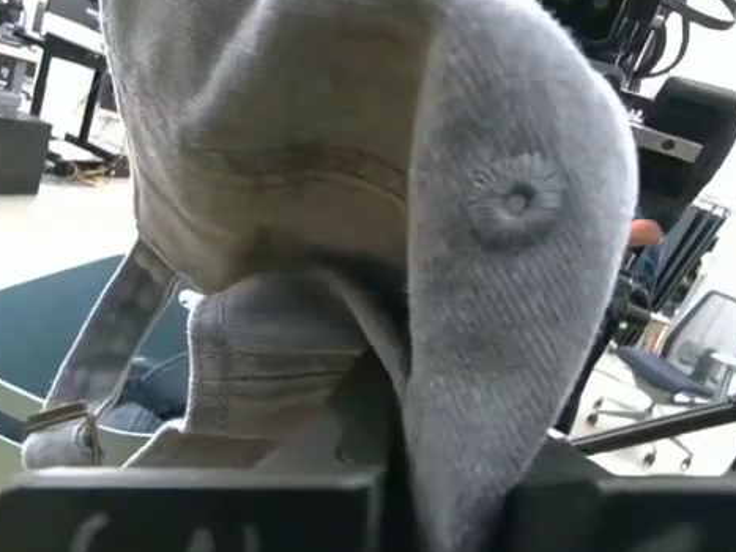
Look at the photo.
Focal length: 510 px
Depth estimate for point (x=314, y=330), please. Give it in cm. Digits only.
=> 11.0
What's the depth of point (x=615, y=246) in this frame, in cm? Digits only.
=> 6.5
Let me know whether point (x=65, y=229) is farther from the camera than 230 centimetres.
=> yes
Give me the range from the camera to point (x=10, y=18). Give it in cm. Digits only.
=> 319.9
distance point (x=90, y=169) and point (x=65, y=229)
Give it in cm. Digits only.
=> 112.1
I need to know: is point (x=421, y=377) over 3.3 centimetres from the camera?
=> yes
